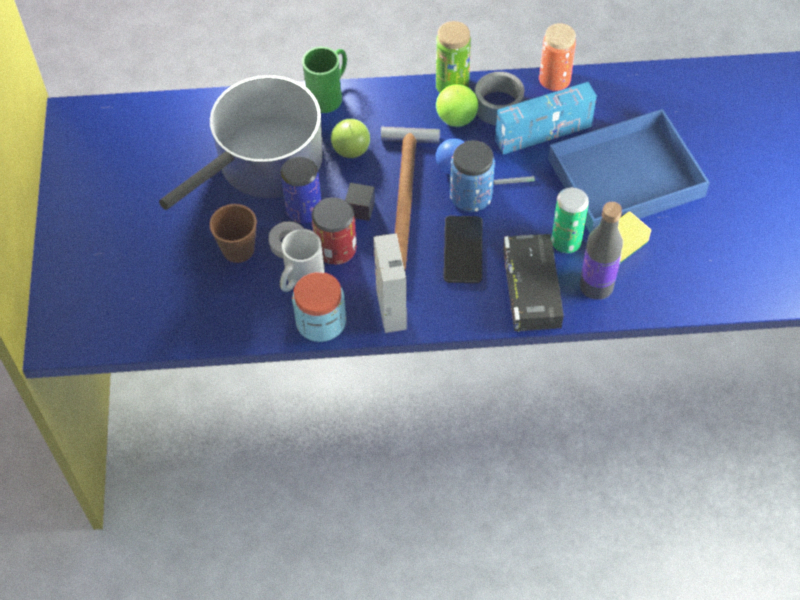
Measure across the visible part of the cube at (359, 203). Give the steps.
Actual span ≈ 6.2 cm
Endpoints: (357, 218), (362, 185)
Apparent span = sqrt((362 - 357)^2 + (218 - 185)^2) = 33 px
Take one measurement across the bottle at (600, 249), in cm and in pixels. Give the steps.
Actual span ≈ 5.8 cm
Endpoints: (586, 247), (620, 254)
Apparent span = sqrt((620 - 586)^2 + (254 - 247)^2) = 35 px
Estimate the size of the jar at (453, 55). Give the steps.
Actual span ≈ 12.2 cm
Endpoints: (453, 21), (453, 84)
Apparent span = 84 - 21 = 63 px
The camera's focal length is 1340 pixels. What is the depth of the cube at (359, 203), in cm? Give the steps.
Depth = focal length * actual span / apparent span = 1340 * 6.2 / 33 = 251.8 cm
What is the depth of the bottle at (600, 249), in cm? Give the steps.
Depth = focal length * actual span / apparent span = 1340 * 5.8 / 35 = 222.1 cm
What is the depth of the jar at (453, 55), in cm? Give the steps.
Depth = focal length * actual span / apparent span = 1340 * 12.2 / 63 = 259.5 cm
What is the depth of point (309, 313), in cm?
224.2
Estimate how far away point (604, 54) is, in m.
3.57
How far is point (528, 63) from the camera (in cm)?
355.6
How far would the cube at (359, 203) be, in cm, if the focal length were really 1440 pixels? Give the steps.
Depth = focal length * actual span / apparent span = 1440 * 6.2 / 33 = 270.5 cm
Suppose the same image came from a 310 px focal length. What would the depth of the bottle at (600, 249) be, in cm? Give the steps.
Depth = focal length * actual span / apparent span = 310 * 5.8 / 35 = 51.4 cm
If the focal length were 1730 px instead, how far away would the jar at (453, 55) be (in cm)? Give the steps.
Depth = focal length * actual span / apparent span = 1730 * 12.2 / 63 = 335.0 cm
